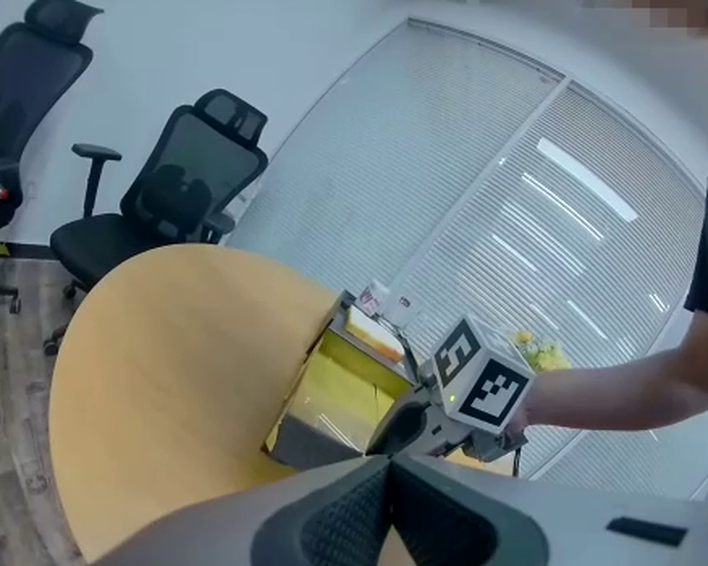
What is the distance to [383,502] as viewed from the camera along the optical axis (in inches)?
2.89

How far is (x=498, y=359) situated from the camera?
0.160 metres

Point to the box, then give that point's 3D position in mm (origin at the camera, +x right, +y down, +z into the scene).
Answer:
(333, 397), at (-31, 161, 322)

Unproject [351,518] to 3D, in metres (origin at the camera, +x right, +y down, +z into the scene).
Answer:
(-0.003, 0.073, 0.055)

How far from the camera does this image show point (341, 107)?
1.320 m

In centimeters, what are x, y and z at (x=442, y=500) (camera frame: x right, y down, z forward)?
(2.6, 6.5, 5.2)

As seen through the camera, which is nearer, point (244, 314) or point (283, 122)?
point (244, 314)

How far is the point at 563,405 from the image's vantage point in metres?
0.162

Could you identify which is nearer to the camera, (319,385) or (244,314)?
(319,385)

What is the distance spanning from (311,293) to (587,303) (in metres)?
1.089

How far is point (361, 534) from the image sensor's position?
5.6cm

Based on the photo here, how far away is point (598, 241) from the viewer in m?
0.762

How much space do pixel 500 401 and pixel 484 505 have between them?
151mm

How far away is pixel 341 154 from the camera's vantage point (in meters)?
1.279

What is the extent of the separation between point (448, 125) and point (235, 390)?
1364 millimetres

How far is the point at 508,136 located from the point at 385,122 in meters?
0.613

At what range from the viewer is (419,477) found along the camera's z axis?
0.216 feet

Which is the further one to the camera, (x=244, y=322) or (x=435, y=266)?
(x=435, y=266)
